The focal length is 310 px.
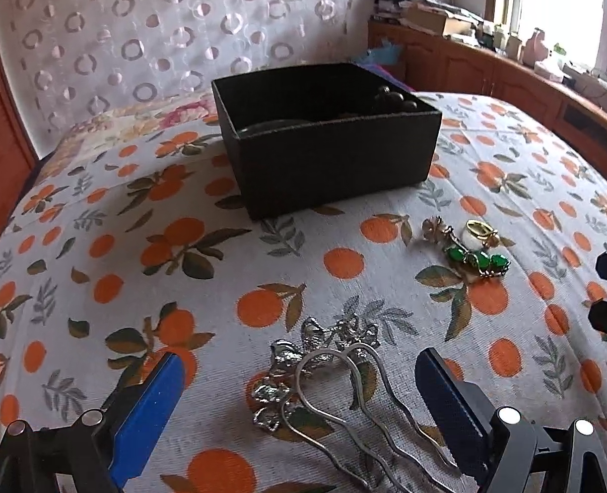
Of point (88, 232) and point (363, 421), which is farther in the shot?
point (88, 232)

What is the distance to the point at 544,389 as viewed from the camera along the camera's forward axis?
103 mm

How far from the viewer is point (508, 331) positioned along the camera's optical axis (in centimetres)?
12.7

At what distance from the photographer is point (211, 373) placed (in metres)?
0.120

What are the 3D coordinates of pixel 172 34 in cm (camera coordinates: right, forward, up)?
(-80.4, 144.1, 134.7)

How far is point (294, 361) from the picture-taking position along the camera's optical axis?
0.111 metres

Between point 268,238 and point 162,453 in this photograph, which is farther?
point 268,238

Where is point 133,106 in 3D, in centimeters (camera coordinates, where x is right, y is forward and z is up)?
(-75.9, 111.9, 64.8)

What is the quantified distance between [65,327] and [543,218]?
1.109 ft

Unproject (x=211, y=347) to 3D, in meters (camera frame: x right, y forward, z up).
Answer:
(-0.042, 0.129, -0.045)

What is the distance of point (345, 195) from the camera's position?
0.624ft

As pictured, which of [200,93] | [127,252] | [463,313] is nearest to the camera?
[463,313]

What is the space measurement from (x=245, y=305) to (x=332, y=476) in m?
0.088

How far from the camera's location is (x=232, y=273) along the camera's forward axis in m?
0.157

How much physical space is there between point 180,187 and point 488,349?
0.733ft

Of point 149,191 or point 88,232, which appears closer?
point 88,232

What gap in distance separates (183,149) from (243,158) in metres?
0.141

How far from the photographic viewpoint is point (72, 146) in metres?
0.868

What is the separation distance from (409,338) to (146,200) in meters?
0.199

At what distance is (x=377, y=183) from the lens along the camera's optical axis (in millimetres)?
191

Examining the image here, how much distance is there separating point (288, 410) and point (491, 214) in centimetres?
18.3

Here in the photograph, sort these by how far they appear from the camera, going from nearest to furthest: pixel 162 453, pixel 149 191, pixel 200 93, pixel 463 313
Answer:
pixel 162 453
pixel 463 313
pixel 149 191
pixel 200 93

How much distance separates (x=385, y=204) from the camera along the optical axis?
192 millimetres
